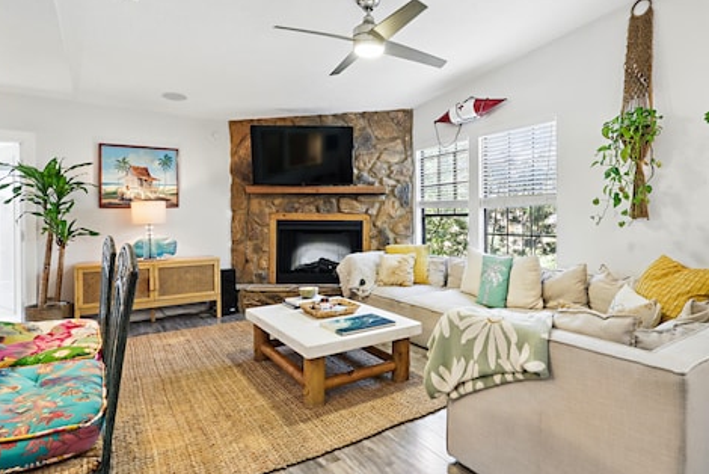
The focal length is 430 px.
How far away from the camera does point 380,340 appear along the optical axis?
2779 mm

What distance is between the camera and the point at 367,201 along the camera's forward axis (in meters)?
5.44

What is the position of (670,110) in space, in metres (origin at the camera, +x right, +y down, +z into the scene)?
(2.35, -0.93, 2.91)

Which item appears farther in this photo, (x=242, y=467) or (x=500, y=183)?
(x=500, y=183)

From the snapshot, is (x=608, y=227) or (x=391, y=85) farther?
(x=391, y=85)

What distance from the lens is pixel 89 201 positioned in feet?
16.2

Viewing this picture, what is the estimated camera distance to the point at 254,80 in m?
4.24

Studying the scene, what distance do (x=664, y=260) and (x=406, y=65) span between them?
2.74 meters

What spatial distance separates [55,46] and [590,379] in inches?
159

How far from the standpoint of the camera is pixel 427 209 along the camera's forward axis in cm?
530

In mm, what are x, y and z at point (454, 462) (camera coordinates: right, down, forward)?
(475, 1041, 2001)

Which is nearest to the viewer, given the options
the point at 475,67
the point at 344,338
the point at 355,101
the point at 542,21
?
the point at 344,338

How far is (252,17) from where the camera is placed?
10.2 ft

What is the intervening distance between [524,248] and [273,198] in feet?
10.2

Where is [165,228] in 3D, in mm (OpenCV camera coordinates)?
(-2194, -114, 5284)

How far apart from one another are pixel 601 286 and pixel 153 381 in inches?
130

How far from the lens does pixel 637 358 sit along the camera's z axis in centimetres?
128

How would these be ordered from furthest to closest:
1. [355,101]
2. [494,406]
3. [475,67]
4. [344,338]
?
[355,101] → [475,67] → [344,338] → [494,406]

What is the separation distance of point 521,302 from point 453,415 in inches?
67.4

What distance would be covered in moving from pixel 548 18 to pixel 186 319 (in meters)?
4.70

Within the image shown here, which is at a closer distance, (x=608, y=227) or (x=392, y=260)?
(x=608, y=227)

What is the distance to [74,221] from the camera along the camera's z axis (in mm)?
4655

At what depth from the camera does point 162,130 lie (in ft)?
17.2
